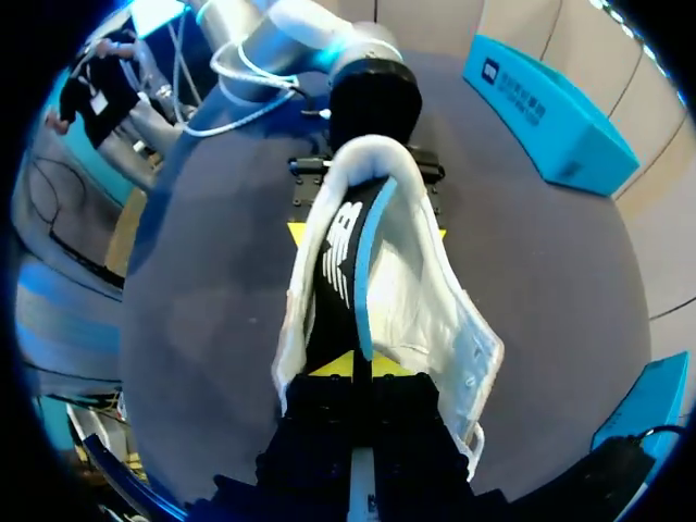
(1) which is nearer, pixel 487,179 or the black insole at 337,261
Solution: black insole at 337,261
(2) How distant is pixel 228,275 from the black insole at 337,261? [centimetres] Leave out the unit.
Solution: 15.3
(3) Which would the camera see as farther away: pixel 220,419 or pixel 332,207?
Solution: pixel 220,419
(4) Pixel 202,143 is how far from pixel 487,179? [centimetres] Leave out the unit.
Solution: 44.6
